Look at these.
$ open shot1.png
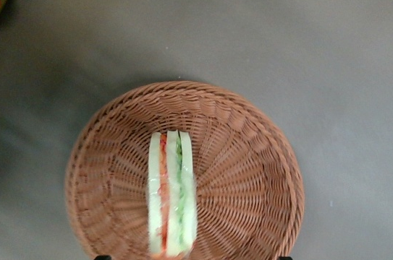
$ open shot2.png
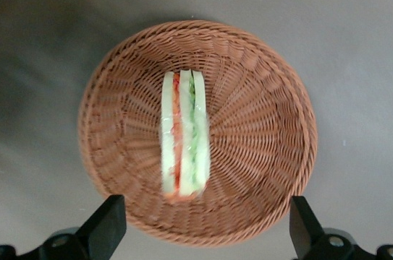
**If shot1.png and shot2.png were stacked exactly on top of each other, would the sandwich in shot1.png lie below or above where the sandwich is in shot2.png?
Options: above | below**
below

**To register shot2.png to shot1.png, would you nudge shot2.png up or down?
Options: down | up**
down

